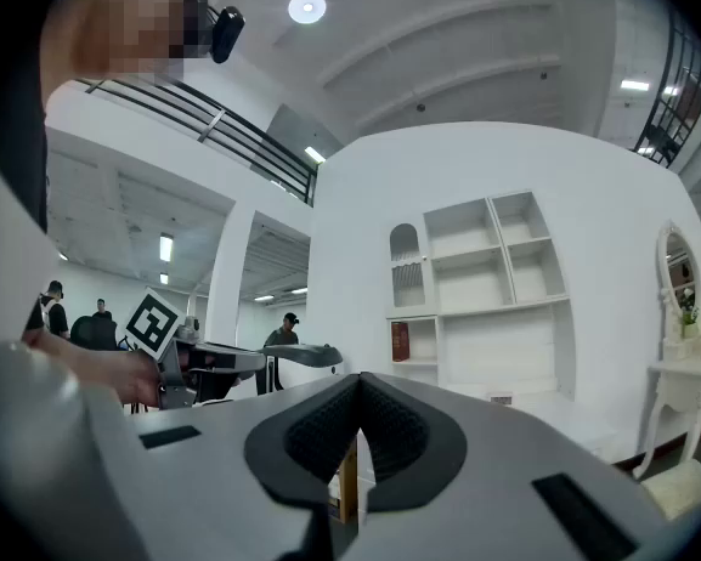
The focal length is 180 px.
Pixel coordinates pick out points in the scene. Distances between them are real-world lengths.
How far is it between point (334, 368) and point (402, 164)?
1.940 meters

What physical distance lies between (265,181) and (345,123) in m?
2.794

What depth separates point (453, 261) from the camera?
100.2 centimetres

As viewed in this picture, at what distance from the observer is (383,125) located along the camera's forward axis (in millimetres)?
3264

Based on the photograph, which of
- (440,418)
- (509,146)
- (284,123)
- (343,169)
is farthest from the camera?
(284,123)

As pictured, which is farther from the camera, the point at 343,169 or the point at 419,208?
the point at 343,169

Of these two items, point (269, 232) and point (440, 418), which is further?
point (269, 232)

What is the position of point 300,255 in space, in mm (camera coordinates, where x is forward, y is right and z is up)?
(3201, -882, 441)

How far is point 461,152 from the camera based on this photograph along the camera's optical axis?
1.262 metres

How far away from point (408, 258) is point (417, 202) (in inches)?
26.26

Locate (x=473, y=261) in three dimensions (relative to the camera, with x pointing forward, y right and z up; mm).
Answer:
(996, 755, 119)

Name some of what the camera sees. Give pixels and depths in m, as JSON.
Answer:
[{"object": "book", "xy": [401, 340], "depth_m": 1.001}]

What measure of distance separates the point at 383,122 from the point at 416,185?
3056 millimetres

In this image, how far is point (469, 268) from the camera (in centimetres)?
105.8

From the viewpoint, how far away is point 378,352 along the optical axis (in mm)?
1335

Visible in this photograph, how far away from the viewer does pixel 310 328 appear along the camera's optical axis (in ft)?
6.228

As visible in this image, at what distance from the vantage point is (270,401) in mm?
72

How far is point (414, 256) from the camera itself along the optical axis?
1.048 metres
